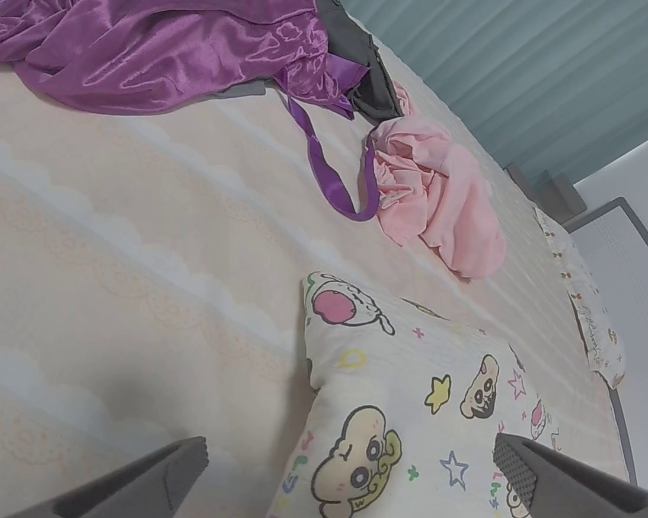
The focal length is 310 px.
(1) Tell me how far it is between the spot at <471, 378> and the spot at <332, 320>. [inches] Digits only.
Solution: 3.6
(2) Give me the range from the camera to the spot at <398, 197>. [inches] Digits only.
Solution: 11.3
(3) I'm checking: the spot at <581, 416> further than 40 inches from the camera? (Y/N)
Solution: N
